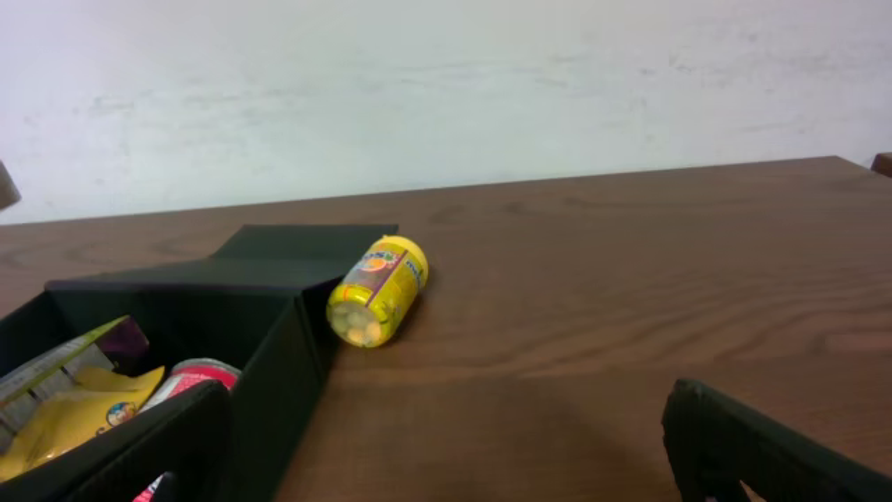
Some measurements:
> How much do the fingers need to go left or right to get in line with the can at pixel (382, 285), in cm?
4.7 cm left
> How much do the fingers need to go left or right to get in line with the yellow bag at pixel (85, 410), in cm?
18.4 cm left
> Along the approach direction, how far must the gripper still advance to reach the yellow bag at pixel (85, 410), in cm?
10.1 cm
> find the forward offset of the can at pixel (382, 285) from the fingertips along the gripper's pointing direction
Report lengths in cm.
23.0 cm
